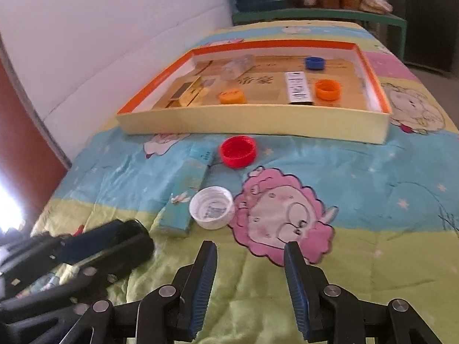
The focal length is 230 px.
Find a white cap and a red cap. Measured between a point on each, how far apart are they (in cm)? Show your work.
White cap: pixel (212, 208), depth: about 15.9 cm
Red cap: pixel (238, 151), depth: about 19.7 cm
Offset across the image: about 4.8 cm
Depth offset = 19.7 - 15.9 = 3.8 cm
Straight-line distance = sqrt(offset across the image^2 + depth offset^2) = sqrt(4.8^2 + 3.8^2) = 6.1 cm
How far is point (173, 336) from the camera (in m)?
0.061
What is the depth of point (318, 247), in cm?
13.5
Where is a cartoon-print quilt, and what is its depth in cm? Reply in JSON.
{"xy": [367, 194], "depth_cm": 15.2}
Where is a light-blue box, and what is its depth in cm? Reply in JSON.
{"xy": [184, 196], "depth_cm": 16.6}
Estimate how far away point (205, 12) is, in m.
0.601
